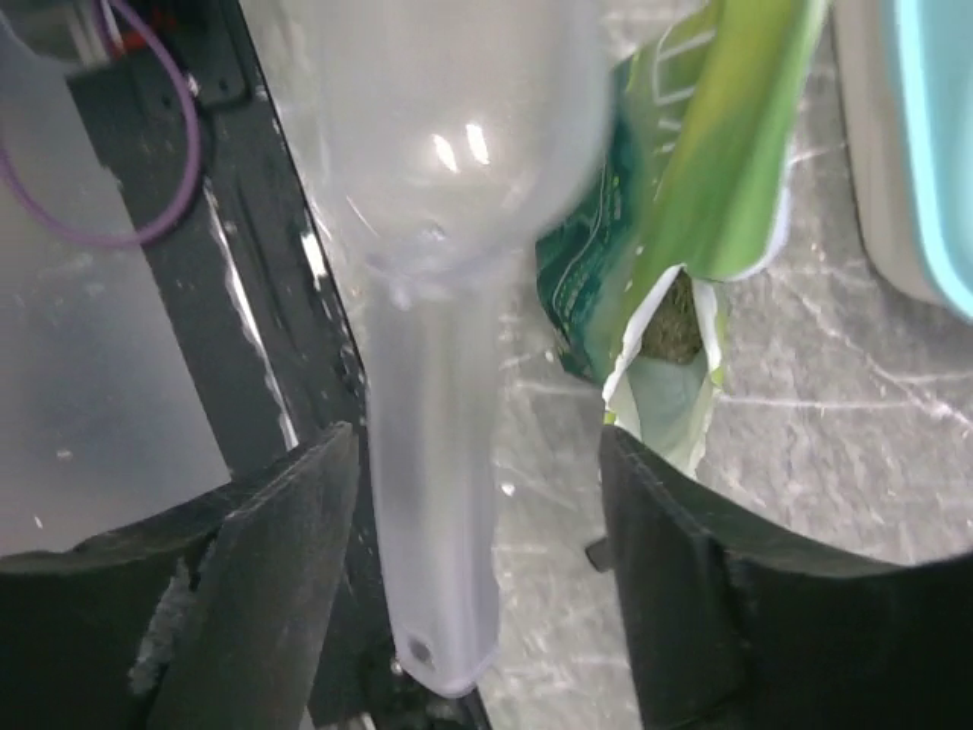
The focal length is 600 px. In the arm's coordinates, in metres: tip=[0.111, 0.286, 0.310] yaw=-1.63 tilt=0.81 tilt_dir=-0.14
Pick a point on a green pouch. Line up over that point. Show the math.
Green pouch: pixel (684, 212)
Where the gripper would land: (476, 435)
Offset right in the image ≈ 0.085 m
Offset up in the image ≈ 0.071 m
Image right, in the arm's axes = (cos(yaw), sin(yaw)) = (cos(-1.63), sin(-1.63)) = (-0.059, -0.998)
Image up, in the arm's axes = (-sin(yaw), cos(yaw)) = (0.998, -0.059)
Move = offset right × image right + offset up × image up = 0.085 × (-0.059, -0.998) + 0.071 × (0.998, -0.059) = (0.066, -0.089) m
Target = tip + move = (0.111, 0.286) + (0.066, -0.089) = (0.177, 0.197) m
Length of the move = √(0.066² + (-0.089)²) = 0.111 m
Lined up already (within 0.02 m)? 0.111 ≥ 0.02, so no
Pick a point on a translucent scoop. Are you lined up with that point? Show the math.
Translucent scoop: pixel (464, 120)
Where the gripper would land: (476, 435)
Offset right in the image ≈ -0.003 m
Offset up in the image ≈ 0.065 m
Image right, in the arm's axes = (cos(yaw), sin(yaw)) = (cos(-1.63), sin(-1.63)) = (-0.059, -0.998)
Image up, in the arm's axes = (-sin(yaw), cos(yaw)) = (0.998, -0.059)
Move = offset right × image right + offset up × image up = -0.003 × (-0.059, -0.998) + 0.065 × (0.998, -0.059) = (0.065, -0.001) m
Target = tip + move = (0.111, 0.286) + (0.065, -0.001) = (0.176, 0.285) m
Length of the move = √(0.065² + (-0.001)²) = 0.065 m
Lined up (within 0.02 m)? 0.065 ≥ 0.02, so no
